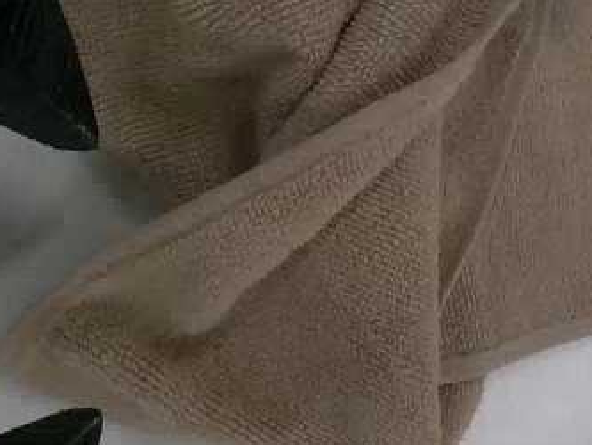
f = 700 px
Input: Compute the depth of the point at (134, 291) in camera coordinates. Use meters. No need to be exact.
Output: Estimated at 0.21 meters.
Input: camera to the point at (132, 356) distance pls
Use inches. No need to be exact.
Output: That's 8 inches.
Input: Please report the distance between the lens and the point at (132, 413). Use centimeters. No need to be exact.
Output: I'd estimate 22 centimeters.
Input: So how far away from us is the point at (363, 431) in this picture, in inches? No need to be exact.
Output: I'd estimate 9 inches.
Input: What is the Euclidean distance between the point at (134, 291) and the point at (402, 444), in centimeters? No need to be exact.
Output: I get 10 centimeters.
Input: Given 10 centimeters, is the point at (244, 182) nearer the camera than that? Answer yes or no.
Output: no
